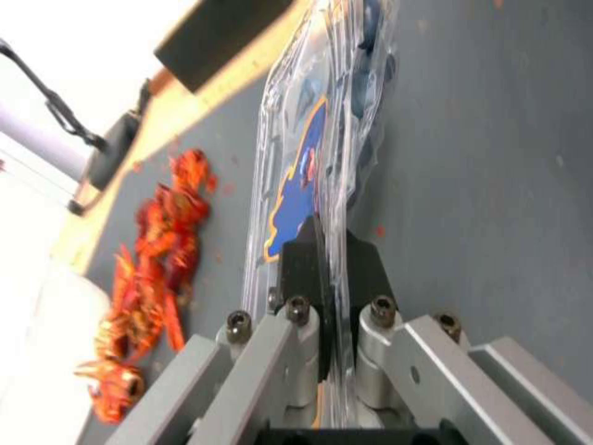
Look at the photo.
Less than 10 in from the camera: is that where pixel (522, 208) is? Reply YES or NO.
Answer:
YES
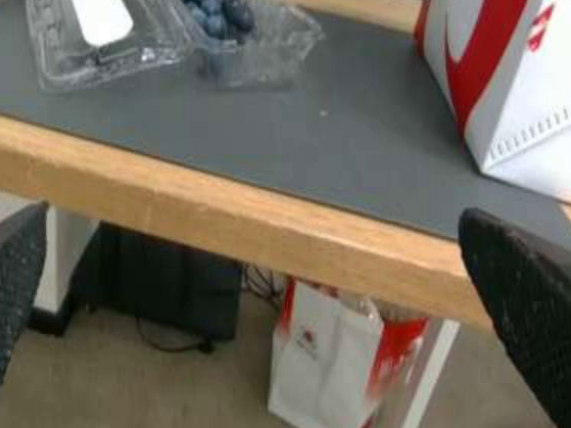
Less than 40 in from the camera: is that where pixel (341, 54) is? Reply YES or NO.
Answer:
YES
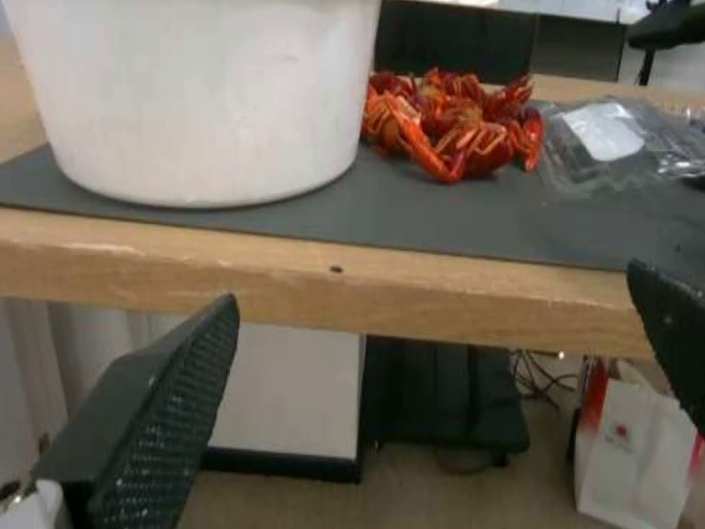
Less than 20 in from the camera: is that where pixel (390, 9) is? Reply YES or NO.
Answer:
NO
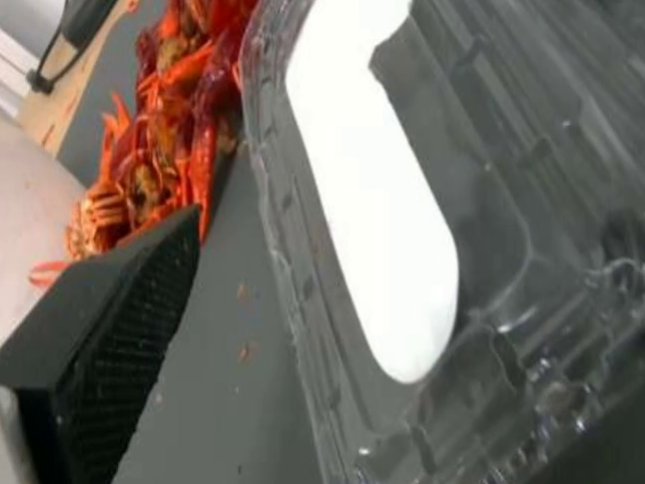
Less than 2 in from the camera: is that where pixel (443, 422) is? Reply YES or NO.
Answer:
NO
